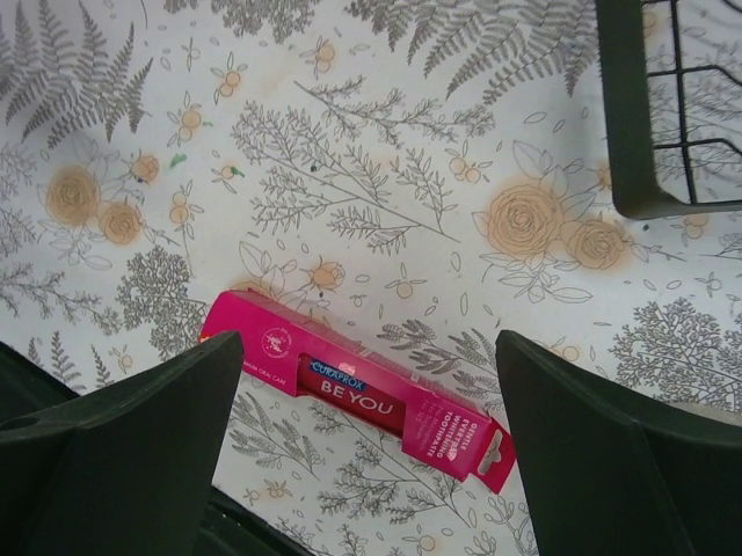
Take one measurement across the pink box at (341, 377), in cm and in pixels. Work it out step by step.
Actual size ~ 18.1 cm
Endpoints: (210, 310), (512, 466)
Apparent size = sqrt((512 - 210)**2 + (466 - 310)**2) = 340 px
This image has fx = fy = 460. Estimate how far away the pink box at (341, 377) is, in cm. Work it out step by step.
Depth = focal length * actual size / apparent size = 460 * 18.1 / 340 = 24.5 cm
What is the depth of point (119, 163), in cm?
29.5
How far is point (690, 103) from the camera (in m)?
0.234
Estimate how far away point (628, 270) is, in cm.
24.4
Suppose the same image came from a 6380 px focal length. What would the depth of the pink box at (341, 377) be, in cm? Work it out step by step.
Depth = focal length * actual size / apparent size = 6380 * 18.1 / 340 = 339.6 cm
